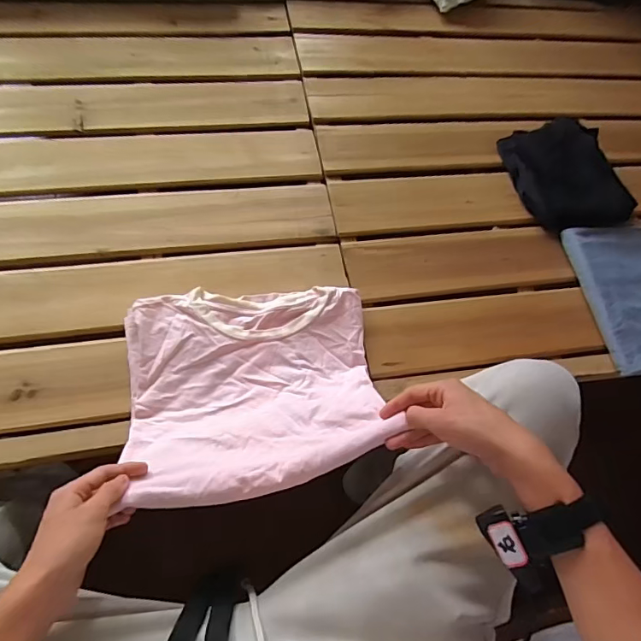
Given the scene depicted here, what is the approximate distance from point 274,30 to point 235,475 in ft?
3.69

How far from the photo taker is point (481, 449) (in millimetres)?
451

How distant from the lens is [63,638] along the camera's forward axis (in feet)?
1.53

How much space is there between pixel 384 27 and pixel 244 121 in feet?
1.75

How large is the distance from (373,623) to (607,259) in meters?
0.77

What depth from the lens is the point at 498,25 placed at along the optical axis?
54.54 inches

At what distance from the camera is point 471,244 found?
86.8 cm

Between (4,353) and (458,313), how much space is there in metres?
0.70

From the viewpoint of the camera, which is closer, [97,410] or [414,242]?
[97,410]

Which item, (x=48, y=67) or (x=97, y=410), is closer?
(x=97, y=410)

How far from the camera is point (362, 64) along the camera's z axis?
3.784ft

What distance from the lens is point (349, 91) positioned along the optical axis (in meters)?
1.09

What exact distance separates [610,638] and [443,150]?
34.17 inches

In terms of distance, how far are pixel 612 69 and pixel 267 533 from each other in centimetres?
159.8

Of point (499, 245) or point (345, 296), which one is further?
point (499, 245)

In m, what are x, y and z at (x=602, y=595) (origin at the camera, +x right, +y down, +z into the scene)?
(0.226, 0.220, 0.383)

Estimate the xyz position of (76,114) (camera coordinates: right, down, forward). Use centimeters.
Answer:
(-50.4, -42.7, 98.8)

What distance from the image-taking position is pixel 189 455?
1.941 ft

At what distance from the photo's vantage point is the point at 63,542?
1.446 ft

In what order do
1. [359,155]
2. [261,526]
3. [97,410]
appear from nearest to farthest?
[97,410], [359,155], [261,526]

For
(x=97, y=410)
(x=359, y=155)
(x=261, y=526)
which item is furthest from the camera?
(x=261, y=526)

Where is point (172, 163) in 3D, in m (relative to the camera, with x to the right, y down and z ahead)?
(-0.298, -0.315, 0.961)

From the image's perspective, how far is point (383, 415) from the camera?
1.809 ft
